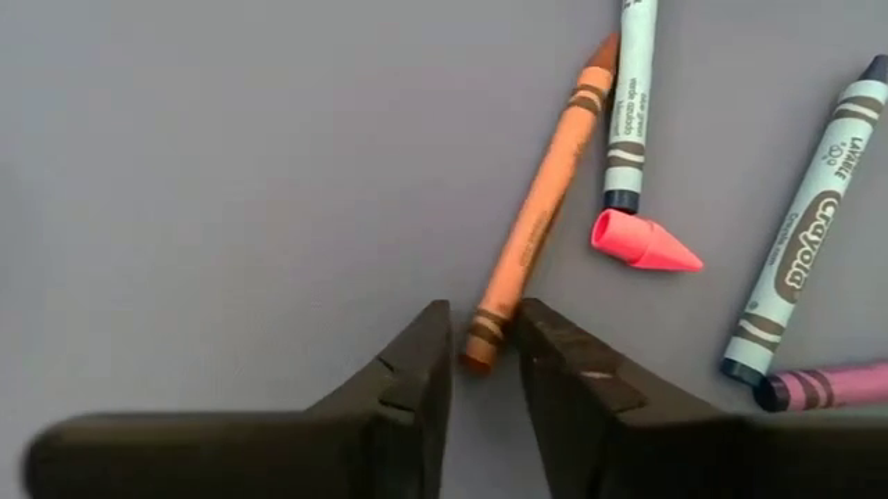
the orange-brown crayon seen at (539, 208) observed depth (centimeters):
10.7
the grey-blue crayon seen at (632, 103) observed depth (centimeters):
10.9
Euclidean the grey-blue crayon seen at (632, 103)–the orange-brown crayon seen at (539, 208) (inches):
1.4
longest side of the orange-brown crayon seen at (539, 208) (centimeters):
9.3
